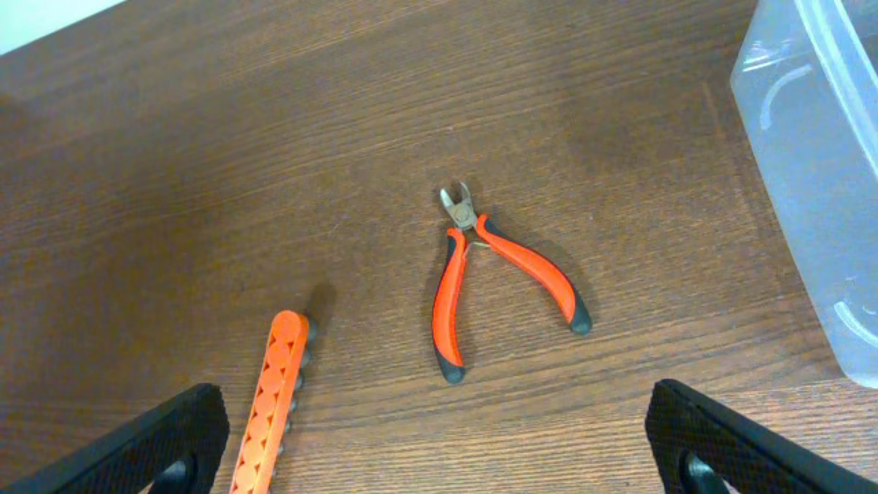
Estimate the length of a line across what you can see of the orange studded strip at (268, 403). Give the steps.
Actual size ≈ 2.3 cm
Opposite edges: (253, 400), (293, 410)
Size in the image = √((293 - 253)² + (410 - 400)²) = 41 px
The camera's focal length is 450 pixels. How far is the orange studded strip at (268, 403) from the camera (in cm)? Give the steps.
Depth = focal length · actual size / size in the image = 450 · 2.3 / 41 = 25.2 cm
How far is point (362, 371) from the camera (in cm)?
25.6
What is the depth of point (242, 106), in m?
0.346
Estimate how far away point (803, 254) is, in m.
0.198
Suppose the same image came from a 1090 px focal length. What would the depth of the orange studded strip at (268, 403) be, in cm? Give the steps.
Depth = focal length · actual size / size in the image = 1090 · 2.3 / 41 = 61.1 cm
